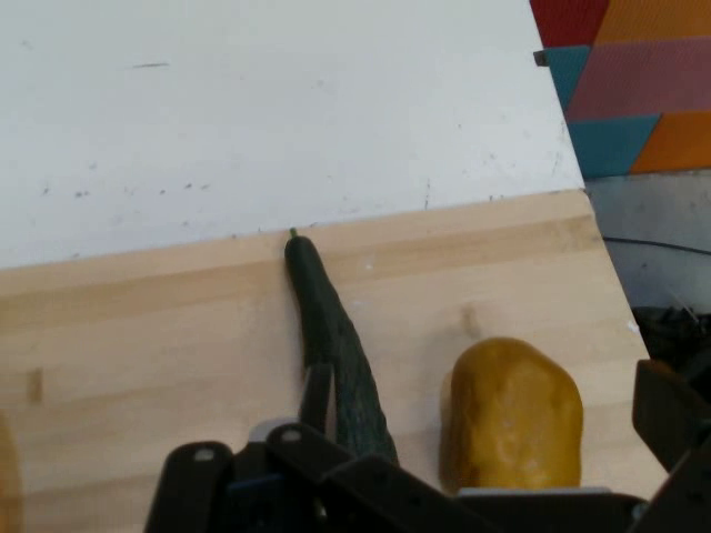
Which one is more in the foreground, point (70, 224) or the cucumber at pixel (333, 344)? The cucumber at pixel (333, 344).
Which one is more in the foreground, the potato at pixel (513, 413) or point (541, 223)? The potato at pixel (513, 413).
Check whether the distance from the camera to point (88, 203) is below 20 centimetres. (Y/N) N.
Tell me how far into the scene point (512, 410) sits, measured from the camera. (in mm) 309 millimetres.
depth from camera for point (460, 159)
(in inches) 17.8 inches.
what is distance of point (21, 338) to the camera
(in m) 0.388 metres.
